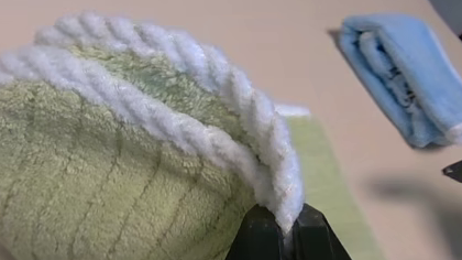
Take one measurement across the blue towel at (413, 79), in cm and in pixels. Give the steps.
Physical span ≈ 15.0 cm
Edge pixels: (368, 15), (457, 142)
Span in pixels = √((457 − 368)² + (142 − 15)²) = 155 px
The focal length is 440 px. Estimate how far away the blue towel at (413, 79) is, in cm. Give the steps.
Distance = focal length × physical span ÷ span in pixels = 440 × 15.0 ÷ 155 = 42.6 cm
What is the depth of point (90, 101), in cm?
11.3
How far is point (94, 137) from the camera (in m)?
0.12
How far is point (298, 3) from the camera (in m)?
0.46
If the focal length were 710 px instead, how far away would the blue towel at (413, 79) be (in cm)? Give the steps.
Distance = focal length × physical span ÷ span in pixels = 710 × 15.0 ÷ 155 = 68.7 cm
